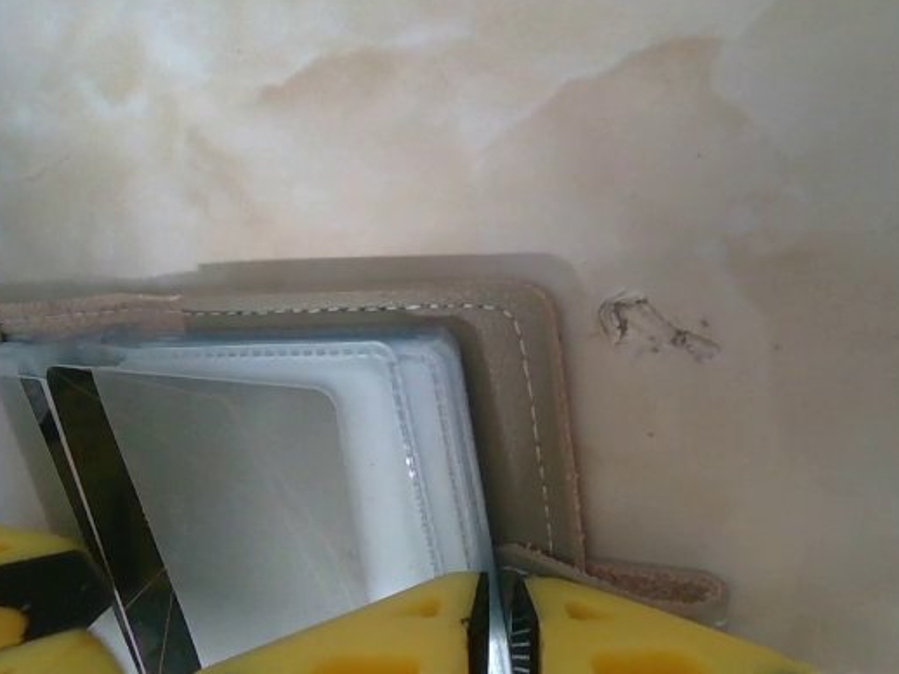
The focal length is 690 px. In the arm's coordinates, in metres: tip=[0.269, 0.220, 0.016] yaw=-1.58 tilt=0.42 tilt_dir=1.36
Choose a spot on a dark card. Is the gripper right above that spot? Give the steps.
Dark card: at (118, 506)
Going straight down, the gripper lands at: (519, 587)
Offset right in the picture ≈ -0.078 m
Offset up in the picture ≈ -0.005 m (as if seen from straight overhead; perspective puts the point's pixel above the landing spot)
Picture right, in the arm's axes = (cos(yaw), sin(yaw)) = (cos(-1.58), sin(-1.58)) = (-0.009, -1.000)
Picture up, in the arm's axes = (-sin(yaw), cos(yaw)) = (1.000, -0.009)
Move = offset right * picture right + offset up * picture up = -0.078 * (-0.009, -1.000) + (-0.005) * (1.000, -0.009) = (-0.004, 0.078) m
Goal = tip + move = (0.269, 0.220) + (-0.004, 0.078) = (0.265, 0.298) m
Length of the move = sqrt((-0.004)^2 + 0.078^2) = 0.078 m
Lined up (within 0.02 m)? 0.078 >= 0.02, so no
